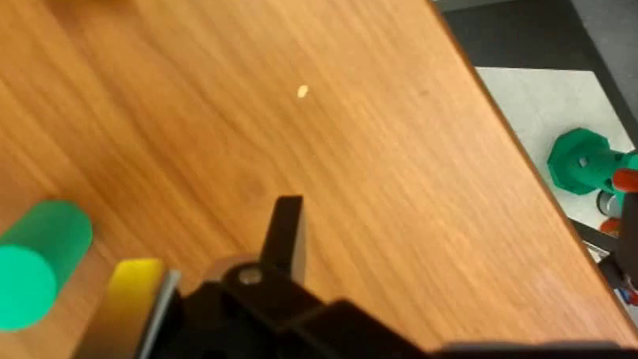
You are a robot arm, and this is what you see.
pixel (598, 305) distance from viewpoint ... 32.8 centimetres
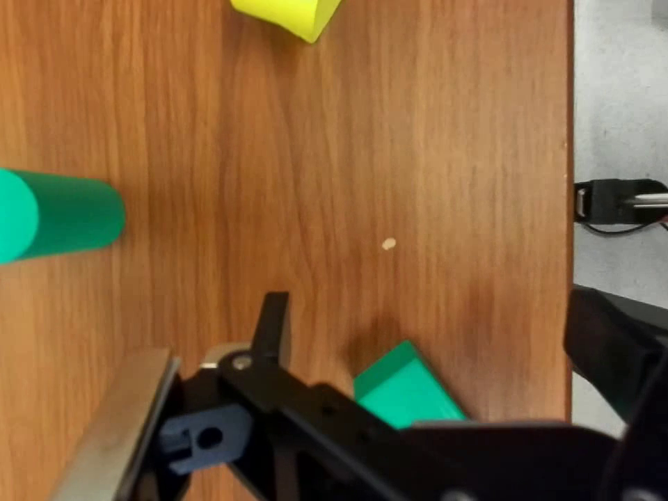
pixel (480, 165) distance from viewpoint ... 21.6 centimetres
